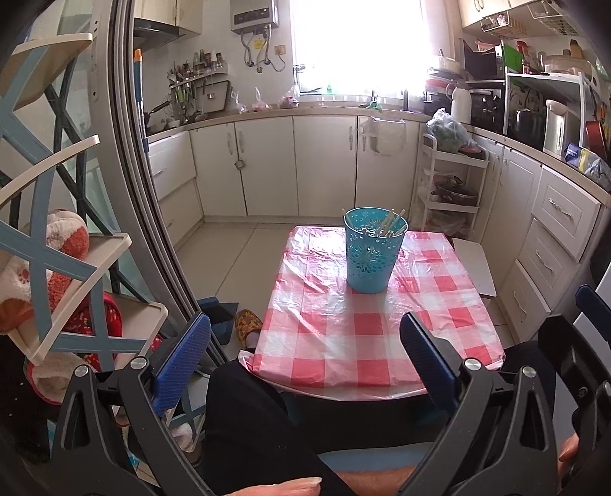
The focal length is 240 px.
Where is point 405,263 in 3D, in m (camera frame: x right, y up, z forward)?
(0.271, -0.040, 0.583)

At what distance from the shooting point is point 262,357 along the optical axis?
377mm

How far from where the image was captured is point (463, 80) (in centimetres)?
100.6

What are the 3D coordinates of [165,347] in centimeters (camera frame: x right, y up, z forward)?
(-5.6, -4.1, 7.8)

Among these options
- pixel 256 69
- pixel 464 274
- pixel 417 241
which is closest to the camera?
pixel 464 274

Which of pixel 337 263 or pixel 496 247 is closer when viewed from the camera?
pixel 337 263

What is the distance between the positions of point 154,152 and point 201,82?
957 mm

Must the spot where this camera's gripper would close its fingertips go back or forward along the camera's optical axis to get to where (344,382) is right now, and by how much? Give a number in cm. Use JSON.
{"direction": "forward", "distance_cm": 20.2}

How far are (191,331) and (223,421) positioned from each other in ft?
0.94

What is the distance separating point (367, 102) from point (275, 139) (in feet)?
2.82

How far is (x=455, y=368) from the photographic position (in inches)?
2.54

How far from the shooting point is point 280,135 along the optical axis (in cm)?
127.1

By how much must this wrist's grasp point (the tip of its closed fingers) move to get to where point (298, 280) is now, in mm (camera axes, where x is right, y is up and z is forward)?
(-12, -41, 420)

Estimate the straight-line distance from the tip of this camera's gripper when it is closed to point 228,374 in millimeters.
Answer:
302

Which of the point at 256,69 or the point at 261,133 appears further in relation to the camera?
the point at 256,69

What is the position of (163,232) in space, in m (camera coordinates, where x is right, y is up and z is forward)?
(-0.304, 0.032, 0.445)

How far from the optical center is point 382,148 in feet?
3.66

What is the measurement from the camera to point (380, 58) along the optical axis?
1.31 meters

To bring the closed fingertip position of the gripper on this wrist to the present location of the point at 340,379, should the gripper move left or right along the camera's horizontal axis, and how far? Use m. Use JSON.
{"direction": "right", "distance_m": 0.060}

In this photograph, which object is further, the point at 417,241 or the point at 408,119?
the point at 408,119

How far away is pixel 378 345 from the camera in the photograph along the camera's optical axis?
1.275 ft

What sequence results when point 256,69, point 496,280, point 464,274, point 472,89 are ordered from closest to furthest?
1. point 464,274
2. point 496,280
3. point 472,89
4. point 256,69

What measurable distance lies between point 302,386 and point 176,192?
138.1cm

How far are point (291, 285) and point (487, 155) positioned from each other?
1218 mm

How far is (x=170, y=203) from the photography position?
1256 millimetres

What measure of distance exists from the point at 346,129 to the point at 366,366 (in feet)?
3.99

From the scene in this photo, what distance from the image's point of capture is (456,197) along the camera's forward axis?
3.413ft
